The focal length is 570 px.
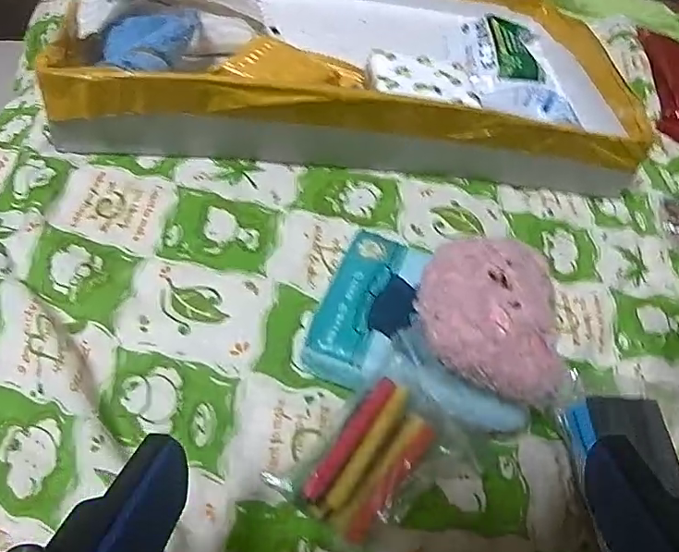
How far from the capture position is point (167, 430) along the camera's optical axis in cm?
16.2

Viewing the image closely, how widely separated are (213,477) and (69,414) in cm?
4.8

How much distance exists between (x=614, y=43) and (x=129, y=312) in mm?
415

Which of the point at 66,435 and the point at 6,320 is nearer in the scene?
the point at 66,435

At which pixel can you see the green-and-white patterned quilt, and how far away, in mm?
(38, 328), 172 mm

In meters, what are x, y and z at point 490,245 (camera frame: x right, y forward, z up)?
(0.047, 0.174, 0.010)

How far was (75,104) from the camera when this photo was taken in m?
0.218

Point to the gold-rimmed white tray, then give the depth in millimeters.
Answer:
(333,97), 220 millimeters

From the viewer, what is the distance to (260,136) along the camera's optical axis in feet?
0.793

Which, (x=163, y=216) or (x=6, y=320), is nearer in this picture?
(x=6, y=320)

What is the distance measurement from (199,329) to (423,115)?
0.415 ft

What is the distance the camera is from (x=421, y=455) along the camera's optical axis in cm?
15.2

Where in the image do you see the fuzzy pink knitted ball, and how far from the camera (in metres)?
(492, 324), 0.155 metres

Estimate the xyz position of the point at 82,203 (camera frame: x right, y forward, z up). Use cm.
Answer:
(-10.7, 21.9, 3.0)

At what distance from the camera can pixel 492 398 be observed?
0.513 feet

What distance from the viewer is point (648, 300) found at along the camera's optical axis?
23.3 centimetres

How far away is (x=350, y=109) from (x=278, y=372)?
11.2 cm

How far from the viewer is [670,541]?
0.231 ft

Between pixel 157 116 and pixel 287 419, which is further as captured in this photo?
pixel 157 116

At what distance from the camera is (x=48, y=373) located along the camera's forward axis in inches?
6.45
